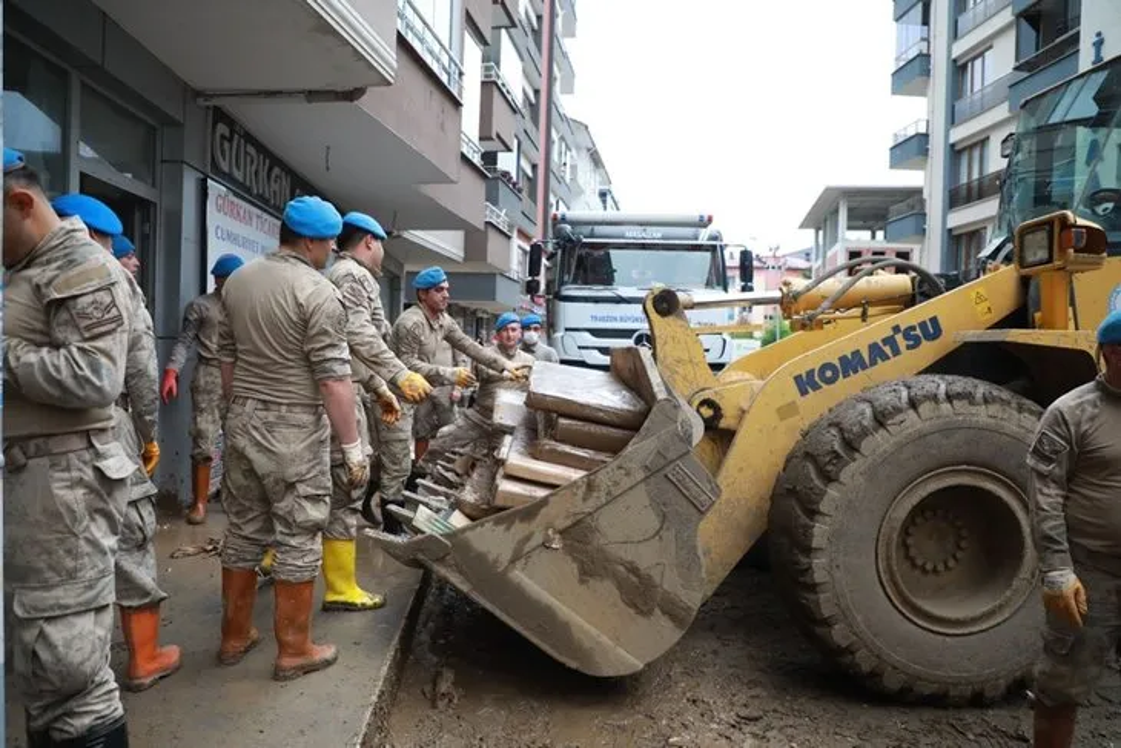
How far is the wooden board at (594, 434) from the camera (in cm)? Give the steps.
Opposite edges: (554, 424), (632, 438)
Actual span ≈ 31.3 cm
Span in the image = √((632 − 554)² + (438 − 424)²) = 79 px
Focal length ≈ 860 px
Distance = focal length × actual span ÷ span in the image = 860 × 31.3 ÷ 79 = 340.7 cm
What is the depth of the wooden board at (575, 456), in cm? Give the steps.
Opposite edges: (527, 445), (605, 463)
Actual span ≈ 30.7 cm
Span in the image = √((605 − 527)² + (463 − 445)²) = 80 px
Distance = focal length × actual span ÷ span in the image = 860 × 30.7 ÷ 80 = 330.0 cm
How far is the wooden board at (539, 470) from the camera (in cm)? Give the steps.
Opposite edges: (505, 460), (579, 477)
Actual span ≈ 28.1 cm
Span in the image = √((579 − 505)² + (477 − 460)²) = 76 px
Distance = focal length × actual span ÷ span in the image = 860 × 28.1 ÷ 76 = 318.0 cm
